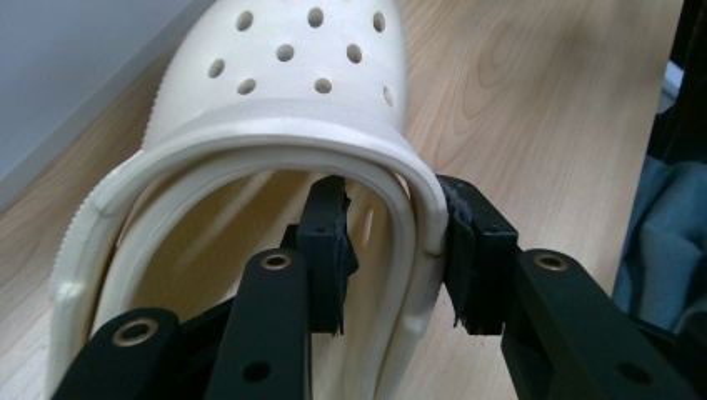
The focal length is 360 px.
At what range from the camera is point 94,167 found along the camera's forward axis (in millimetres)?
162

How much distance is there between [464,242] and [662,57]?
1.151 feet

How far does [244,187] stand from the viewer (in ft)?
0.579

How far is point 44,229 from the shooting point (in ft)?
0.489

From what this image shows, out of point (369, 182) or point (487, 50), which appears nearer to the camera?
point (369, 182)

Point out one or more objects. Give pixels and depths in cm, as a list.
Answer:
- clog (285, 109): 7.8 cm

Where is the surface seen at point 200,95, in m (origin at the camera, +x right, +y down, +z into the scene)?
(-0.043, -0.029, 0.101)

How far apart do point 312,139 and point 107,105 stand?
15.1 cm

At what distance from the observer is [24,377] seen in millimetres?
132

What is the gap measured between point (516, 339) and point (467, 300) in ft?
0.039

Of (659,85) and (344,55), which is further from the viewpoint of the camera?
(659,85)

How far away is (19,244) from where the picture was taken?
145 mm

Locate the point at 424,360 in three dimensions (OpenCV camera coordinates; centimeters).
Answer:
(3.4, 7.6, 17.2)

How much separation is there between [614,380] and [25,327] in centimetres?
18.4

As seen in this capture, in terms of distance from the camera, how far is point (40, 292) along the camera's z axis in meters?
0.142

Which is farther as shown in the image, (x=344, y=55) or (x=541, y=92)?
(x=541, y=92)

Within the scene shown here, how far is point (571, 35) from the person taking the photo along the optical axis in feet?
0.922

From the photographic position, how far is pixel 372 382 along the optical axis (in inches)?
4.30
